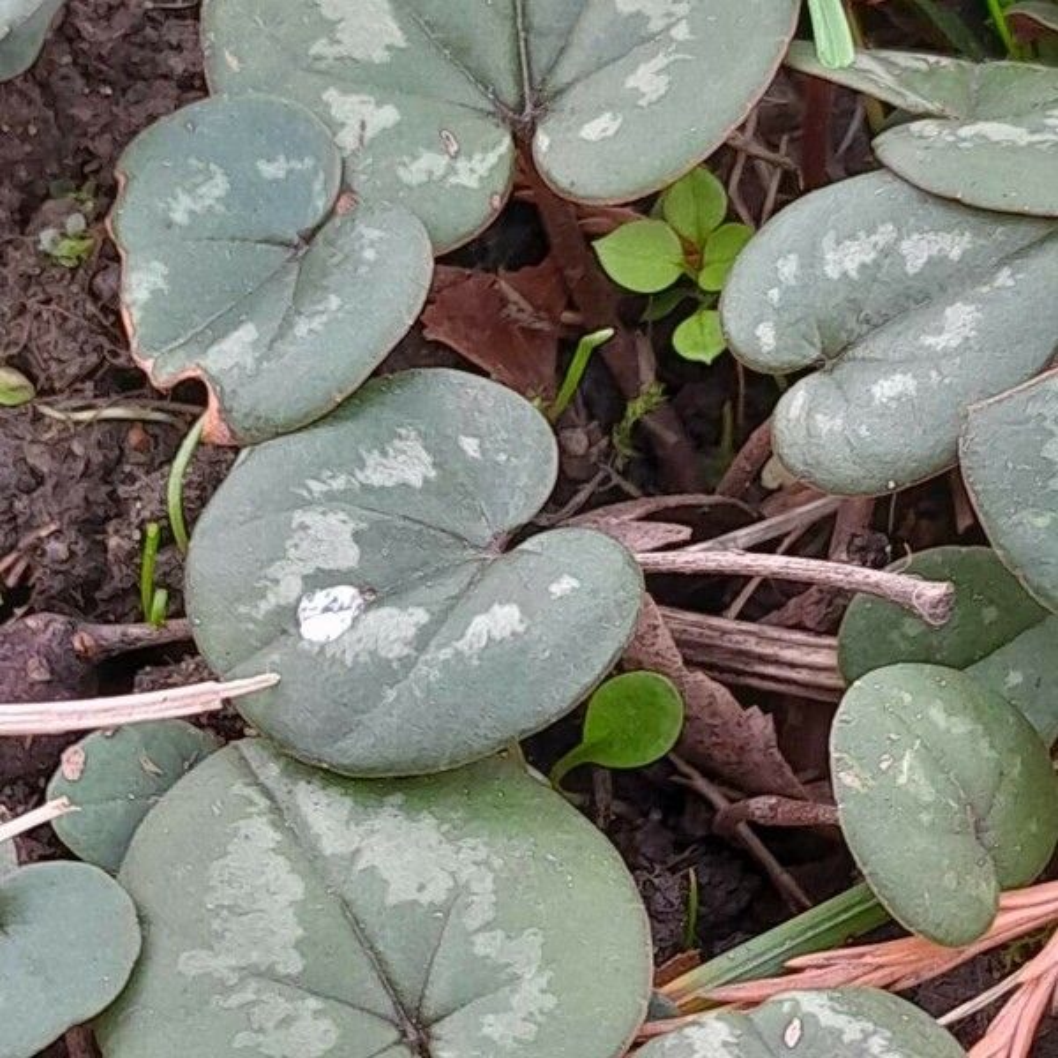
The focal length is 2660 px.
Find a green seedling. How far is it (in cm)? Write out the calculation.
Position in the image: (681, 260)
Edge pixels: (679, 180), (685, 358)
Apparent size = √((685 − 679)² + (358 − 180)²) = 178 px
Actual size ≈ 1.5 cm
Distance = focal length × actual size ÷ apparent size = 2660 × 1.5 ÷ 178 = 22.4 cm
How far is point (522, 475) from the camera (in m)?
0.200
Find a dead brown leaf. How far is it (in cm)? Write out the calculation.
Position in the image: (501, 323)
Edge pixels: (434, 284), (556, 353)
Apparent size = √((556 − 434)² + (353 − 284)²) = 140 px
Actual size ≈ 1.2 cm
Distance = focal length × actual size ÷ apparent size = 2660 × 1.2 ÷ 140 = 22.8 cm
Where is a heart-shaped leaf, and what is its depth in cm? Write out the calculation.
Position in the image: (406, 582)
Edge pixels: (191, 575), (639, 586)
Apparent size = √((639 − 191)² + (586 − 575)²) = 448 px
Actual size ≈ 3.3 cm
Distance = focal length × actual size ÷ apparent size = 2660 × 3.3 ÷ 448 = 19.6 cm
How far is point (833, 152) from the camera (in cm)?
23.6
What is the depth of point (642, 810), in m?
0.220
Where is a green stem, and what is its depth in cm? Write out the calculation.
Position in the image: (782, 947)
Edge pixels: (669, 998), (877, 901)
Apparent size = √((877 − 669)² + (998 − 901)²) = 230 px
Actual size ≈ 1.8 cm
Distance = focal length × actual size ÷ apparent size = 2660 × 1.8 ÷ 230 = 20.8 cm
